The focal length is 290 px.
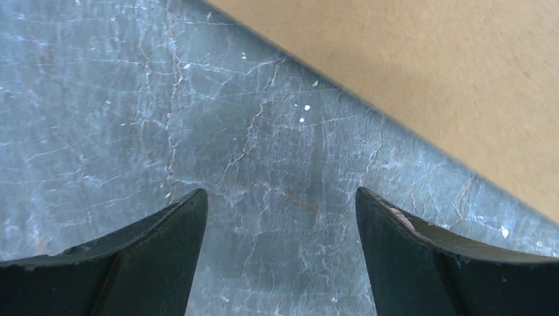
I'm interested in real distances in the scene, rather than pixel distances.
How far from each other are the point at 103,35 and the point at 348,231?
18.4 centimetres

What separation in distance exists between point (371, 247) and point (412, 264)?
0.130 feet

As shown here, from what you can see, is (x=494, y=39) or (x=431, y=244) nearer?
(x=431, y=244)

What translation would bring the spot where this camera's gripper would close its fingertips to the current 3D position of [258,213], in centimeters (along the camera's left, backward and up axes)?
(1.3, -2.5, -1.5)

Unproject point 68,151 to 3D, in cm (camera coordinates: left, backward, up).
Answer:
(13.8, -18.1, 0.5)

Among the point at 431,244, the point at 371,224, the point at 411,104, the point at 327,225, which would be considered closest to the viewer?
the point at 431,244

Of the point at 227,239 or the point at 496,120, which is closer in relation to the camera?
the point at 496,120

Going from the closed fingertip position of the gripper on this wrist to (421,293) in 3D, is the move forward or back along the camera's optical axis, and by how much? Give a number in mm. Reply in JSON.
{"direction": "back", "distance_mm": 71}

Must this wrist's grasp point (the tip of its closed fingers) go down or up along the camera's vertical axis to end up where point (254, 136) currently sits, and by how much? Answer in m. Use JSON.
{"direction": "up", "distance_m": 0.031}

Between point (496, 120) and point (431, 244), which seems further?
point (496, 120)

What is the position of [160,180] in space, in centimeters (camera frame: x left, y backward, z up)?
(7.7, -17.8, -1.3)

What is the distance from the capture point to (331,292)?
0.179 metres

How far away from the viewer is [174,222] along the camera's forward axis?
4.02 inches

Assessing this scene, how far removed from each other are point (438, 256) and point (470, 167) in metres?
0.107

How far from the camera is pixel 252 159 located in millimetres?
168

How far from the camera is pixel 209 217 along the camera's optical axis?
0.179 meters

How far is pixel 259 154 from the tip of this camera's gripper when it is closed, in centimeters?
3.0

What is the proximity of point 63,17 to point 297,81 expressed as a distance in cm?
14.2

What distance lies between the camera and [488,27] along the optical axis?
0.132 metres

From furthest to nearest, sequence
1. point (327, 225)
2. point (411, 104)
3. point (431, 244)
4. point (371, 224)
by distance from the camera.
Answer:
point (327, 225) > point (411, 104) > point (371, 224) > point (431, 244)

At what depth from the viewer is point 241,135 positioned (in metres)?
0.166

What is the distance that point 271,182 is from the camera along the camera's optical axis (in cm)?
17.0

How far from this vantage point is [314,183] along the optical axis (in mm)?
167

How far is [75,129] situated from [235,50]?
0.114 meters

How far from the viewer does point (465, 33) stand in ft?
0.440

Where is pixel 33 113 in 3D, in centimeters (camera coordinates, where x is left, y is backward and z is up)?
(15.8, -17.8, 2.9)

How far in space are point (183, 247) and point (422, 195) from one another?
0.422ft
